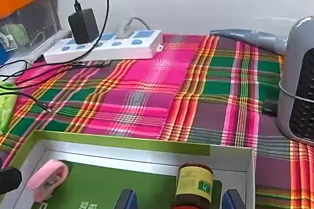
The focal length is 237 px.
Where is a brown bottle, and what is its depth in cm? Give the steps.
Pixel: (192, 197)
Endpoints: (174, 198), (210, 204)
Span in pixels = √((210 - 174)² + (204 - 198)²) = 36 px
Physical span ≈ 2.8 cm
Distance from the camera = focal length · physical span / span in pixels = 237 · 2.8 / 36 = 18.4 cm
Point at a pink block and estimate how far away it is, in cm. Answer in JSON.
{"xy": [49, 178], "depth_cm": 21.2}
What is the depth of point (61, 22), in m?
0.623
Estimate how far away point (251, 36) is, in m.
0.380
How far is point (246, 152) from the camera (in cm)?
19.4
